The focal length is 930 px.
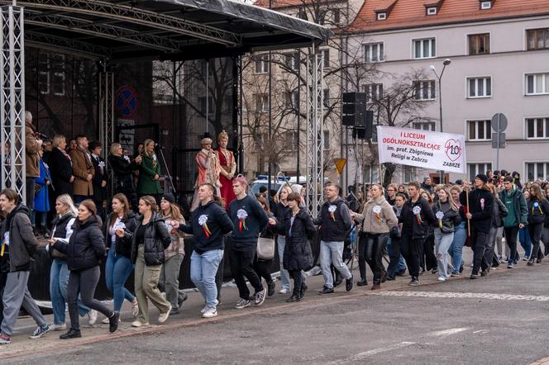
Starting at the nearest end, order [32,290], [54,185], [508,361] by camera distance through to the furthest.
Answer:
[508,361] → [32,290] → [54,185]

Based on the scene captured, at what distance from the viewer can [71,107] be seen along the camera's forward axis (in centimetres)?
1952

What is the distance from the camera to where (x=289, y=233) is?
14164 mm

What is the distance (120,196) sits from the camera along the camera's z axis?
38.3ft

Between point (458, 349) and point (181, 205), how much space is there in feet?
38.9

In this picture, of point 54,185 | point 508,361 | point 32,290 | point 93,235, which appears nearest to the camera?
point 508,361

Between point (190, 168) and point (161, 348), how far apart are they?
36.2 ft

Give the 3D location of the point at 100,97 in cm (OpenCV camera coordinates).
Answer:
(-381, -187, 2027)

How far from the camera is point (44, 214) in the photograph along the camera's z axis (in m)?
15.4

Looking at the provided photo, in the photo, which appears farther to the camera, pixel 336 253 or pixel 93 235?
pixel 336 253

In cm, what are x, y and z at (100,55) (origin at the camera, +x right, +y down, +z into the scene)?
(-380, -277, 2019)

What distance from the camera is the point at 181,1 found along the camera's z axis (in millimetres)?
14961

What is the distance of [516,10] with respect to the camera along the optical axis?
212 feet

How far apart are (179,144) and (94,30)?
3648mm

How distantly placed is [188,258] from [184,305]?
1789 millimetres

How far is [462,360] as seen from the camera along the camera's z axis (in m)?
8.88

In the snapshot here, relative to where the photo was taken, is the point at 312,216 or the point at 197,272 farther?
the point at 312,216

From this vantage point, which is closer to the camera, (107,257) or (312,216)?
(107,257)

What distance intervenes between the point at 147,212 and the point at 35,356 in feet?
8.13

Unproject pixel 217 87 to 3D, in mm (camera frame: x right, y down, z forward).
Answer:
(-1266, -2116, 20688)

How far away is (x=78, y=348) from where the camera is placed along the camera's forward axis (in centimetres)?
996

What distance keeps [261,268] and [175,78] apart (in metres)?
7.85

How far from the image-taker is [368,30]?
69.6 m
